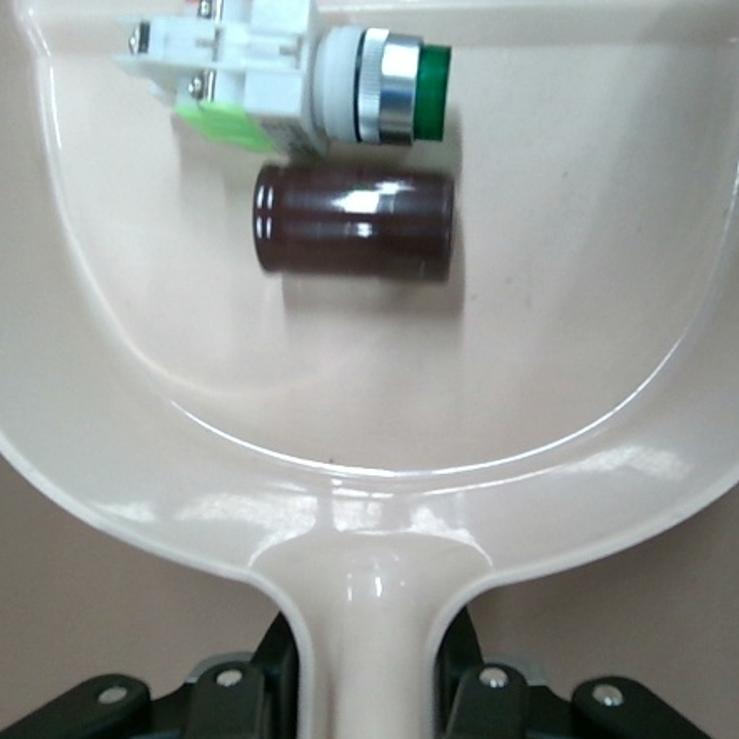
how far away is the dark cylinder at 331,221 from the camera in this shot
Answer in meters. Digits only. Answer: 0.192
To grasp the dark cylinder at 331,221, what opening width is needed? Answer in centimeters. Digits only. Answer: 3.2
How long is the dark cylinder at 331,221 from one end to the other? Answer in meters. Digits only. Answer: 0.058
